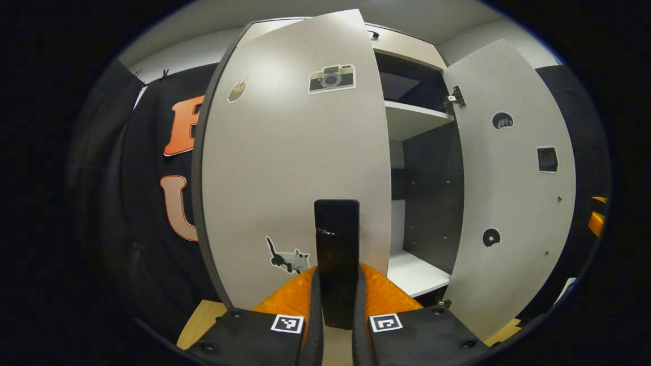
z offset the spot at (351, 281) from the spot at (269, 310) (millimeters): 40
closest between the spot at (265, 178) and the spot at (180, 211): spot at (265, 178)
far object the cabinet doors @ (295, 160) vs the spot at (437, 63): spot at (437, 63)
